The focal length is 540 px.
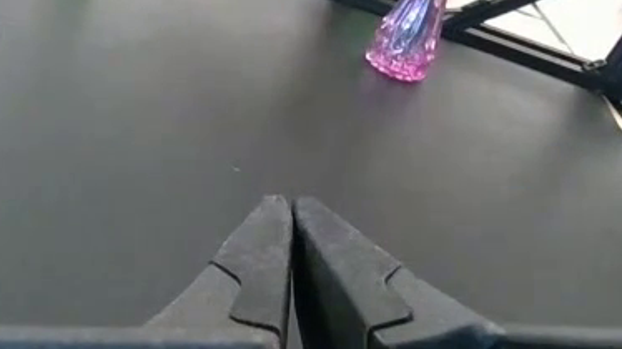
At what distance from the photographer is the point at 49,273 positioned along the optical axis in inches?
9.93

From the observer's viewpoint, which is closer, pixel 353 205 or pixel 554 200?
pixel 353 205

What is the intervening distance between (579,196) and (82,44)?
0.443 m

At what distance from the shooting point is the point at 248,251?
0.258ft

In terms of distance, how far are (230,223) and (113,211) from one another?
6.8 centimetres

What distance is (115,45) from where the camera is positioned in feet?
1.431

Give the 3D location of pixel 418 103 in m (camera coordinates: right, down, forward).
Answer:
(0.103, -0.070, 0.540)

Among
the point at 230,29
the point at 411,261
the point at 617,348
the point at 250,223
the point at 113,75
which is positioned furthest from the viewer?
the point at 230,29

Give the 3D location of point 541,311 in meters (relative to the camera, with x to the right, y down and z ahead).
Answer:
(0.140, 0.084, 0.359)

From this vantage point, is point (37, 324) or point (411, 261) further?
point (411, 261)

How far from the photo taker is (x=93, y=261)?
0.267 metres

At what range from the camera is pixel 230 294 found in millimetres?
66

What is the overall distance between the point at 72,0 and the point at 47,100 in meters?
0.171

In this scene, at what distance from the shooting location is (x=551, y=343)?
0.039 meters

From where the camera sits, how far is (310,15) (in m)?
0.633

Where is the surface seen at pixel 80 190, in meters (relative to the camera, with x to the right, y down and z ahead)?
(-0.133, 0.009, 0.300)

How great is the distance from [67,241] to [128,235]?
0.033m

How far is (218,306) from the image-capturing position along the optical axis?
6.4 centimetres

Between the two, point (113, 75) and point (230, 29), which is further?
point (230, 29)

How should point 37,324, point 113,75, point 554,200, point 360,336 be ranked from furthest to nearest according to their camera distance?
point 554,200 → point 113,75 → point 37,324 → point 360,336

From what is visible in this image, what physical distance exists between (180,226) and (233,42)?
0.260 metres

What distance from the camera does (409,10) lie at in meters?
0.539

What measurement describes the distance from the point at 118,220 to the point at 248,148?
120 mm
